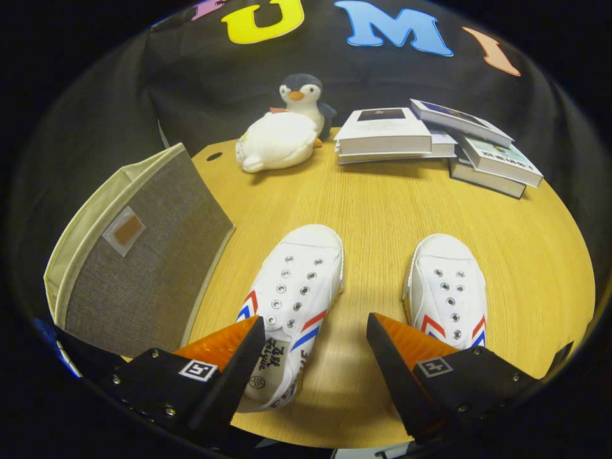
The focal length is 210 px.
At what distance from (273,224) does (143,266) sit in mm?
208

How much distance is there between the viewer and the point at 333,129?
1.802 feet

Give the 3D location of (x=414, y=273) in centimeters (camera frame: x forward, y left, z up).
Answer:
(18.2, -10.7, -4.9)

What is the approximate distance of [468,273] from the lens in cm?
15.6

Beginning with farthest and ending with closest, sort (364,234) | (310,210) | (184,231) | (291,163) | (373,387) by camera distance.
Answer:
(291,163) → (310,210) → (364,234) → (184,231) → (373,387)

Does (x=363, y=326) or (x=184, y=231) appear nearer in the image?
(x=363, y=326)

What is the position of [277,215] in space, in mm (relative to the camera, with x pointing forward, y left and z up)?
(343, 47, 27)

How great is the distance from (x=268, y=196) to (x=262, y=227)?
0.086 m

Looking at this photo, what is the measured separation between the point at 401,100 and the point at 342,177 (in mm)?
481

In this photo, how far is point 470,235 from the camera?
23.6 cm

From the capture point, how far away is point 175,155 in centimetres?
19.5

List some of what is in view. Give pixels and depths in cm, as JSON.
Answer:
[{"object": "storage box", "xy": [147, 254], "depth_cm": 16.9}]

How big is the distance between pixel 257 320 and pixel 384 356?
90mm

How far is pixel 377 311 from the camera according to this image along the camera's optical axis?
8.05 inches

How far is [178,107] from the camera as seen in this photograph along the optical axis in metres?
0.628

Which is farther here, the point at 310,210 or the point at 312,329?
the point at 310,210

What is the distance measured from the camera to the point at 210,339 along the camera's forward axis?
10.0 centimetres

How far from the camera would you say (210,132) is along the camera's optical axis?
735 mm
